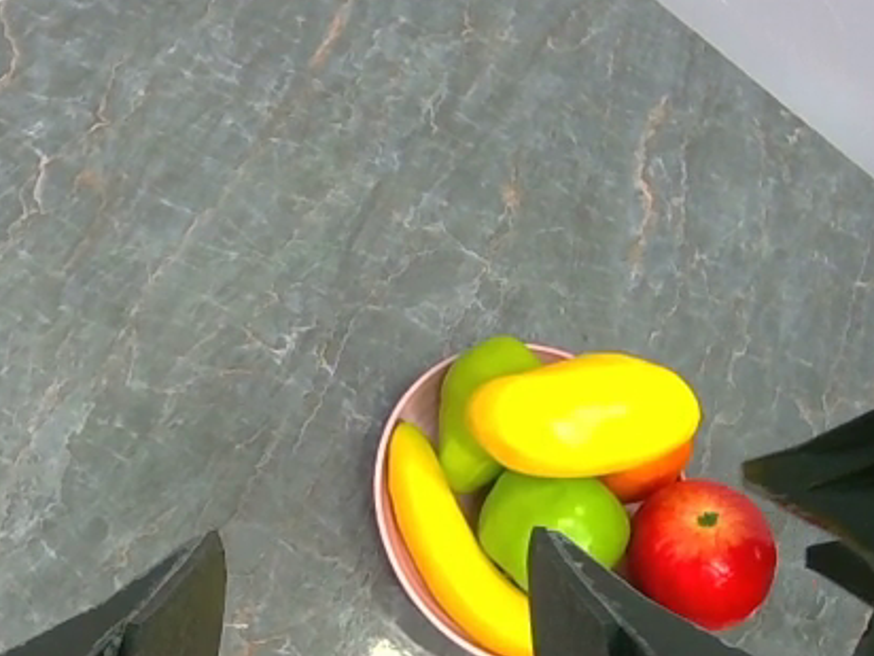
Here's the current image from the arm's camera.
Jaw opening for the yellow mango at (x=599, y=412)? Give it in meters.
About 0.059m.
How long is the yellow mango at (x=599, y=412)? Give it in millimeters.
Estimated 111mm.
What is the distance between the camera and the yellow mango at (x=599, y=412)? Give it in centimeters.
Looks like 40.3cm.
